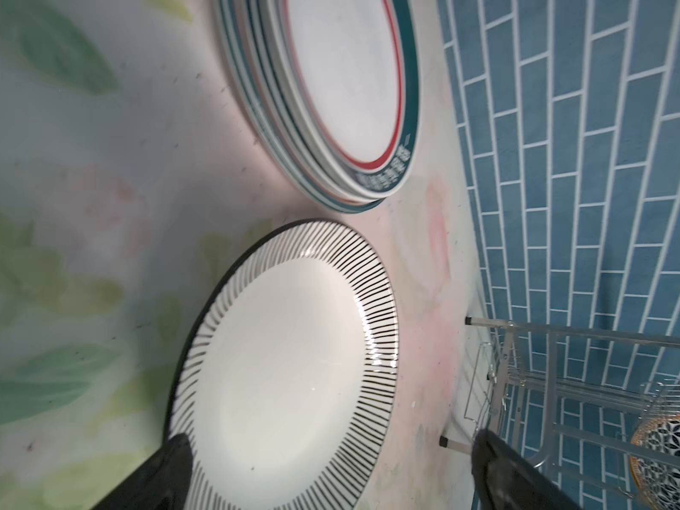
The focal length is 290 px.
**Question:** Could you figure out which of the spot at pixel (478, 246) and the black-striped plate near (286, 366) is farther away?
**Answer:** The spot at pixel (478, 246).

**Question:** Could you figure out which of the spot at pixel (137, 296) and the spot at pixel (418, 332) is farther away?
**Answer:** The spot at pixel (418, 332).

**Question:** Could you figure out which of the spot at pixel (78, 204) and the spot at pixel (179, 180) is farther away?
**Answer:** The spot at pixel (179, 180).

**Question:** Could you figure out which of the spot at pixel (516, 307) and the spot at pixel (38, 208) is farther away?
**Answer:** The spot at pixel (516, 307).

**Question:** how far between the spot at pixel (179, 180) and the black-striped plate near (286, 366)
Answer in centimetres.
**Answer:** Approximately 13.1 cm.

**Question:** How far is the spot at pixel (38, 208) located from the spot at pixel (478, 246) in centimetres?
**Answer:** Approximately 73.2 cm.

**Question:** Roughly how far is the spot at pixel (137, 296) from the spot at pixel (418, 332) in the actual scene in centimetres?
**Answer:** Approximately 34.1 cm.

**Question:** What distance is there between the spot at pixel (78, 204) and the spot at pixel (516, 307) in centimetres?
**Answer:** Approximately 87.2 cm.

